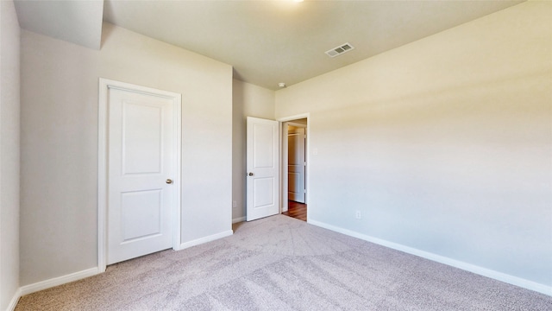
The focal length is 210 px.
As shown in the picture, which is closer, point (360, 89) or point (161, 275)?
point (161, 275)

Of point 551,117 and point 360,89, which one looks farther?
point 360,89

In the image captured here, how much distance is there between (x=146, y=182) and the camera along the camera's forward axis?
2.57 meters

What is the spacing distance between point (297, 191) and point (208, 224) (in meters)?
3.17

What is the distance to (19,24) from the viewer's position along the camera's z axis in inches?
71.2

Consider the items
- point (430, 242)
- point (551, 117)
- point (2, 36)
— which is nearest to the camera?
point (2, 36)

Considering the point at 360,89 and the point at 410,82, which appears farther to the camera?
the point at 360,89

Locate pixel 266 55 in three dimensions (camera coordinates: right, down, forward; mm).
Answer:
(-127, -1399, 2975)

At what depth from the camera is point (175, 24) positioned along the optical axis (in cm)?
229

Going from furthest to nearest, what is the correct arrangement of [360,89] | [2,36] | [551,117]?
[360,89]
[551,117]
[2,36]

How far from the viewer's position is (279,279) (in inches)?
82.2

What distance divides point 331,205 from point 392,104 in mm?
1773

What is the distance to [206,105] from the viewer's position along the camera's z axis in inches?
119

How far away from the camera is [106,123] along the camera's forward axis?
2260 mm

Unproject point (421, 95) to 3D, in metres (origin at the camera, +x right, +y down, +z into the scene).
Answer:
(1.77, -0.73, 2.58)

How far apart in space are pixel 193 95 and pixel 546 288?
4.18m

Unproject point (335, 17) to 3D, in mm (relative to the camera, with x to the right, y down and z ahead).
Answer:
(608, -1415, 2178)

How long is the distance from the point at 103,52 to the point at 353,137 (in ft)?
10.8

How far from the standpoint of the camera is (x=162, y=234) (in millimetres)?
2695

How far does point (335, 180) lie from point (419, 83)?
1.75 meters

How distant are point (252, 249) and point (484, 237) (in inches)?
100

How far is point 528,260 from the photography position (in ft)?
6.44

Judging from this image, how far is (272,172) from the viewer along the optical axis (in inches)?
168
